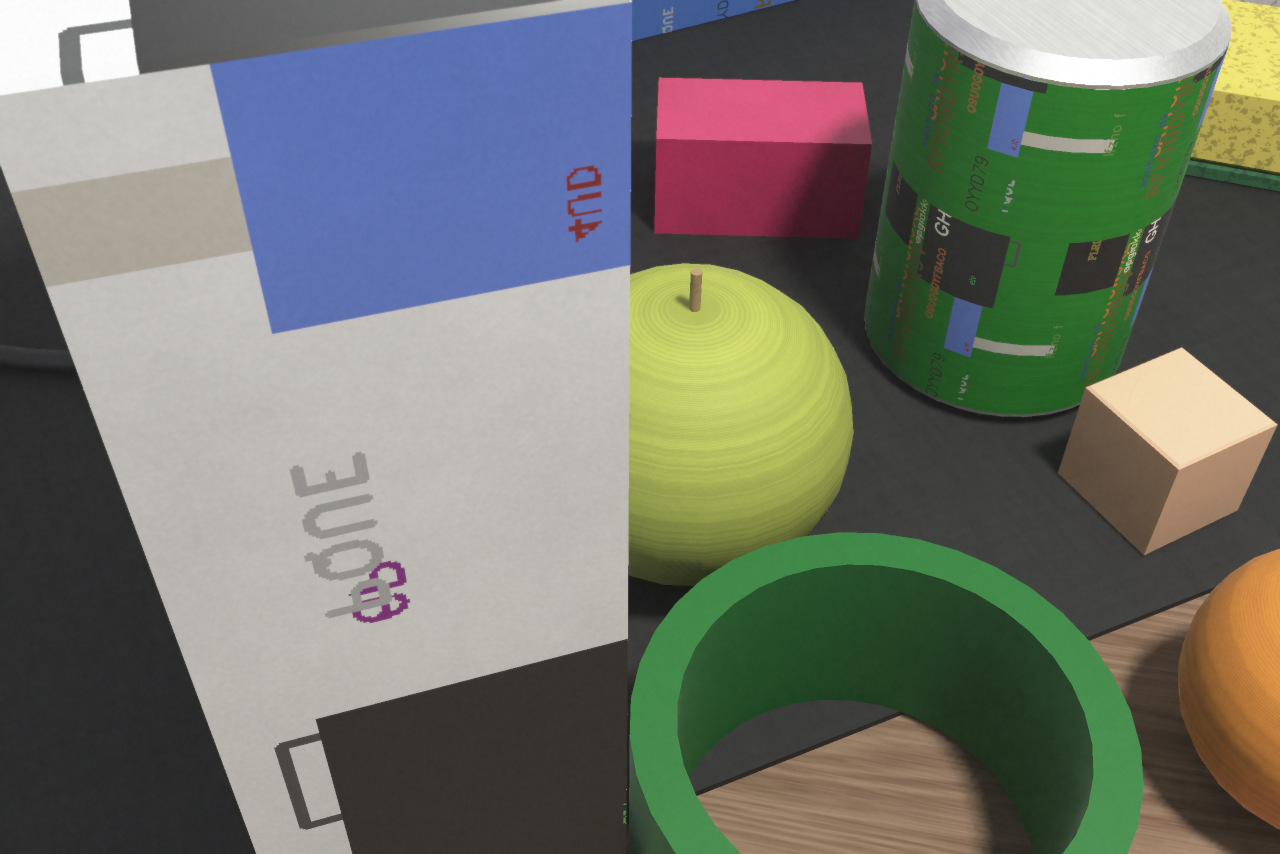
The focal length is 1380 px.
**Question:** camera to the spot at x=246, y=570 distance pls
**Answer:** Roughly 16.9 cm from the viewpoint.

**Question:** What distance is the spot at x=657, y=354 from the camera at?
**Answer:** The camera is 29.5 cm from the spot at x=657, y=354.

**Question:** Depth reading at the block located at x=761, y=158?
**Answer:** The block located at x=761, y=158 sits about 42.0 cm away.

